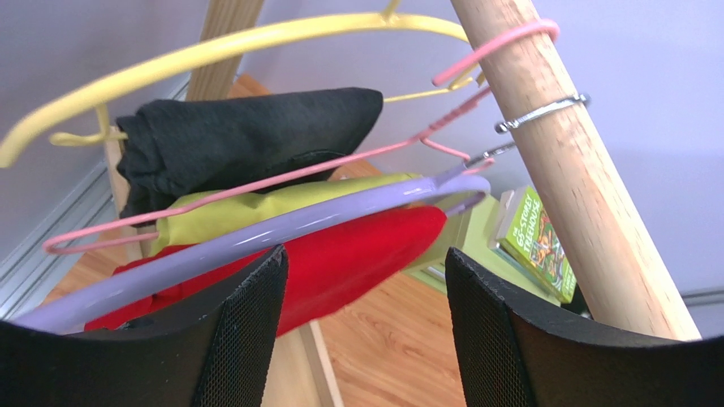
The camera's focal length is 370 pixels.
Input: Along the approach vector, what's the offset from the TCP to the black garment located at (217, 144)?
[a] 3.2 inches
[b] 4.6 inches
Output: b
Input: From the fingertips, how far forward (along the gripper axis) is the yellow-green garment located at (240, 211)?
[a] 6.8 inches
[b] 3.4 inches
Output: b
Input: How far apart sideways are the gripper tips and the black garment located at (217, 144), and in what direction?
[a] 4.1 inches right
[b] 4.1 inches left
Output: b
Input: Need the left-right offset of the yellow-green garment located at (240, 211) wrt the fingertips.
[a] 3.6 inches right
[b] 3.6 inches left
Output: b
